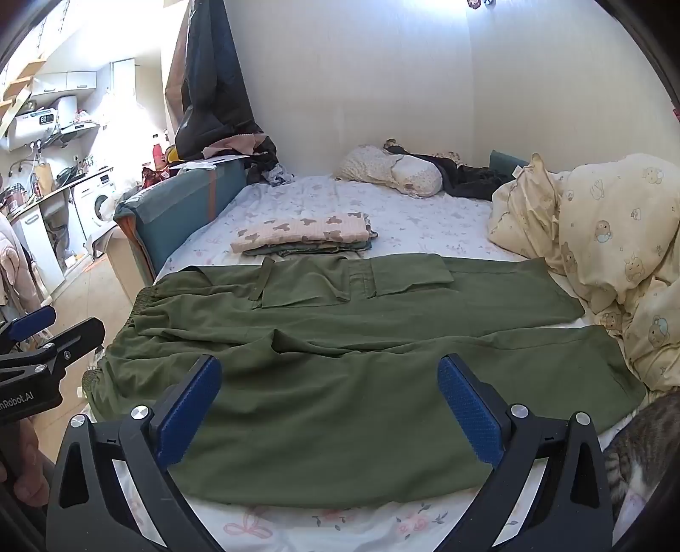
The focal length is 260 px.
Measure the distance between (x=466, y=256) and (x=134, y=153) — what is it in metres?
3.27

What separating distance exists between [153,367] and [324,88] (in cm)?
160.5

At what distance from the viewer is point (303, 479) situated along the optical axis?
0.708ft

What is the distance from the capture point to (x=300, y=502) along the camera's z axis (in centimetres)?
19.2

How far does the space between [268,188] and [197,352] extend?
1.07 metres

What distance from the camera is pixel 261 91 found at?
4.044 feet

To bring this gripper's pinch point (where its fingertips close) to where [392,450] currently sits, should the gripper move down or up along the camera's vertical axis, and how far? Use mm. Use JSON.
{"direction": "down", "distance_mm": 147}

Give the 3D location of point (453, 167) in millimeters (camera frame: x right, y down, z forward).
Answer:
(622, -582, 1132)

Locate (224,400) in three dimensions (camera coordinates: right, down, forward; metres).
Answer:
(-0.131, 0.146, 0.284)

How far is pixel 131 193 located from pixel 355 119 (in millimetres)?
1281

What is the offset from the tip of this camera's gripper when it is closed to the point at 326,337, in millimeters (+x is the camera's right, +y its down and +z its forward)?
(-7, 47, 265)

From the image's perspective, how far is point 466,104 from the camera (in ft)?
4.11

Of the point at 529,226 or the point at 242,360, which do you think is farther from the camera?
the point at 529,226

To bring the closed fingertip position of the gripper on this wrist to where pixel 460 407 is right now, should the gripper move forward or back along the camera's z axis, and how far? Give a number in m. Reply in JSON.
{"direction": "back", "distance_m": 0.045}

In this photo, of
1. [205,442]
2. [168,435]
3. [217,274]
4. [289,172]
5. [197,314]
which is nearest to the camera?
[168,435]

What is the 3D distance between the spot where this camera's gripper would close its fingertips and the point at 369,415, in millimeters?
197

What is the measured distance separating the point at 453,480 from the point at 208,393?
0.27 m

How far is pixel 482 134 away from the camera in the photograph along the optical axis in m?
1.32

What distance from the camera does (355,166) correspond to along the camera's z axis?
125.4 cm

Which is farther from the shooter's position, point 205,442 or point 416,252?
point 416,252

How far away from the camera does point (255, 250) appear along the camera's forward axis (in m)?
0.61

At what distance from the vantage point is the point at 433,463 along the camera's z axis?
219mm

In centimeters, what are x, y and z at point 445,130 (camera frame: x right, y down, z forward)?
(74.6, -98.9, 137.5)

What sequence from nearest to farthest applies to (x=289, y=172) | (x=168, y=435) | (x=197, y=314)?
(x=168, y=435)
(x=197, y=314)
(x=289, y=172)

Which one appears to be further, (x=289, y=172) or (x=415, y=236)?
(x=289, y=172)

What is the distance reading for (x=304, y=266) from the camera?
548 millimetres

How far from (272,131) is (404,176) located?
879mm
